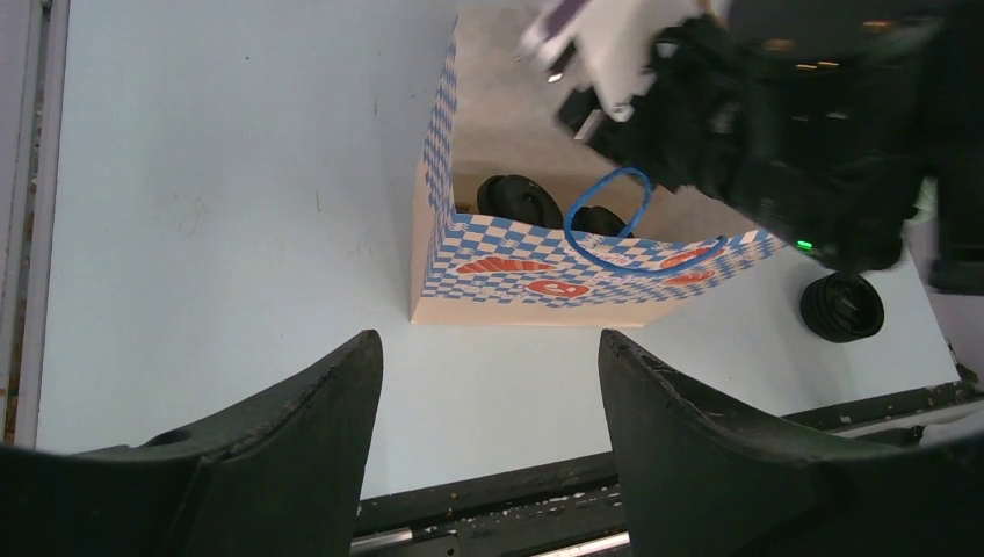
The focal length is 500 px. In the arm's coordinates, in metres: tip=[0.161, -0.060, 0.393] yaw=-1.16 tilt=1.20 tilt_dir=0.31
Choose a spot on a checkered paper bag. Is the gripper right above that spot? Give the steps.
Checkered paper bag: at (500, 272)
Going straight down, the gripper lands at: (400, 410)
Offset right in the picture ≈ 0.057 m
Offset up in the picture ≈ 0.092 m
Picture right, in the arm's axes = (cos(yaw), sin(yaw)) = (cos(-1.16), sin(-1.16)) = (0.399, -0.917)
Picture up, in the arm's axes = (-sin(yaw), cos(yaw)) = (0.917, 0.399)
Move = offset right · picture right + offset up · picture up = 0.057 · (0.399, -0.917) + 0.092 · (0.917, 0.399) = (0.107, -0.016) m
Goal = tip + move = (0.161, -0.060) + (0.107, -0.016) = (0.268, -0.076) m
Distance to move = √(0.107² + (-0.016)²) = 0.108 m
Lined up (within 0.02 m)? 0.108 ≥ 0.02, so no
